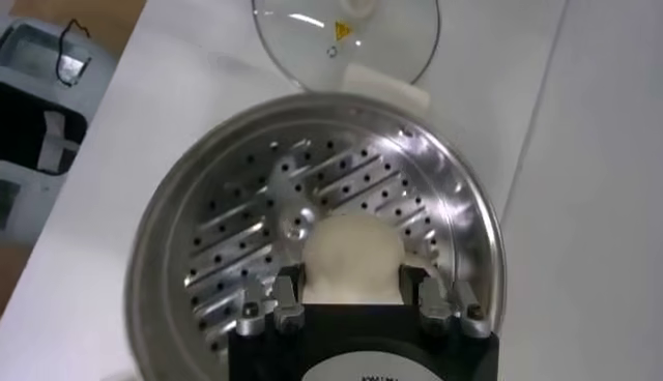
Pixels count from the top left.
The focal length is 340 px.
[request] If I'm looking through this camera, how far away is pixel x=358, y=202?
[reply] Roughly 34.3 centimeters.
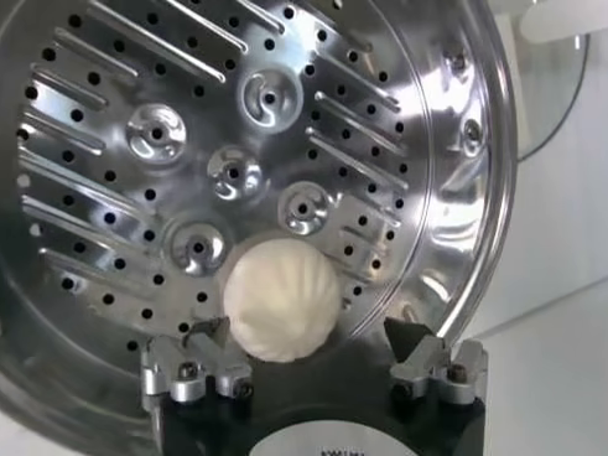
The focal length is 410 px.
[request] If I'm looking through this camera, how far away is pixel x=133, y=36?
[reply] Roughly 22.7 centimeters.
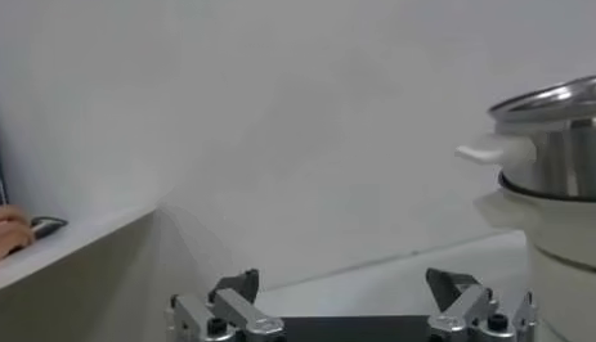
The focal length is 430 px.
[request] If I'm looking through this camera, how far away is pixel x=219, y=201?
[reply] Roughly 71.8 centimeters.
